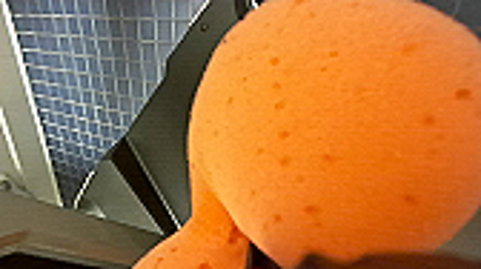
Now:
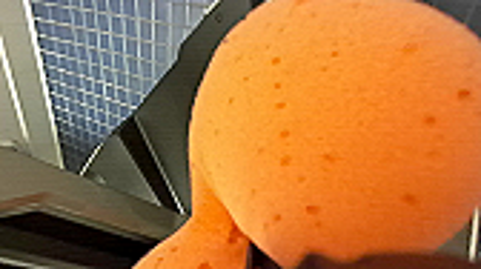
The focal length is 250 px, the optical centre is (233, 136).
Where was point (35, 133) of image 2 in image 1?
[28, 164]
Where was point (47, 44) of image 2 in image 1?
[35, 73]
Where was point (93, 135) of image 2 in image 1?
[87, 162]
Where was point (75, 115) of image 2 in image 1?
[69, 143]
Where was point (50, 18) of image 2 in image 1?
[36, 47]
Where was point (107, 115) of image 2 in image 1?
[101, 140]
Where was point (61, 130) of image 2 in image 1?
[55, 159]
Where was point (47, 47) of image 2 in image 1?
[35, 76]
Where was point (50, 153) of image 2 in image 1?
[44, 183]
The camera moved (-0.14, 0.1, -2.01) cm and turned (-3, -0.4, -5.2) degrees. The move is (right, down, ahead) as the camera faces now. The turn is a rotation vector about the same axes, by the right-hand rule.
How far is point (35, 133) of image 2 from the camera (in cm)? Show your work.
In image 1: (28, 164)
Lens distortion: small
With the camera's turn undone = (28, 164) rotated by (3, 0.4, 5.2) degrees = (30, 132)
Disparity in x = 30 - 35 = -5 px, too small to triangulate
Depth by eye ≈ 98.5 cm
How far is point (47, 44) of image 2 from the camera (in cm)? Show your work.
In image 1: (35, 73)
Lens distortion: small
With the camera's turn undone = (35, 73) rotated by (3, 0.4, 5.2) degrees = (42, 41)
Disparity in x = 42 - 47 = -5 px, too small to triangulate
Depth by eye ≈ 86.5 cm
